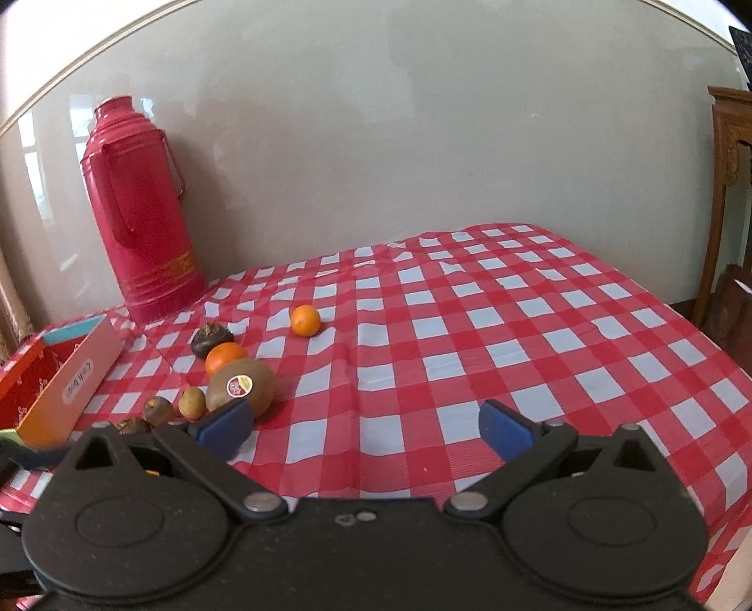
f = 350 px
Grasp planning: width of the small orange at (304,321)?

About 0.030m

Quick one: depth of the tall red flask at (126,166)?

About 0.360m

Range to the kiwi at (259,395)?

About 0.241m

